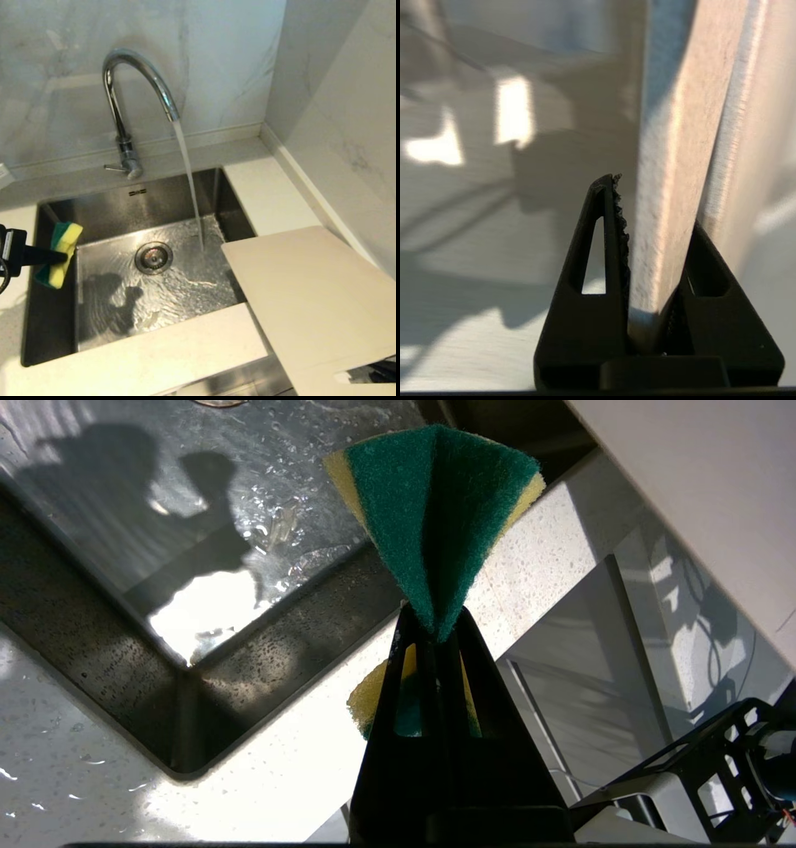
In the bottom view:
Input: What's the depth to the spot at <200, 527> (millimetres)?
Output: 439 mm
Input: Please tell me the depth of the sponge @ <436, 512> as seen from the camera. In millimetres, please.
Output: 97 mm
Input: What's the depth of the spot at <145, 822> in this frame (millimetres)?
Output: 260 mm
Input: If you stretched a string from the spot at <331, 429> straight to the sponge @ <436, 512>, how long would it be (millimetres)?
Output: 460 mm
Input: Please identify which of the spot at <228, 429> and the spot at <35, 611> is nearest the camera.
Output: The spot at <35, 611>
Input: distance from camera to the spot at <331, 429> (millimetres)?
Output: 493 mm
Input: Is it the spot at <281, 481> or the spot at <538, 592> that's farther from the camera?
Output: The spot at <281, 481>
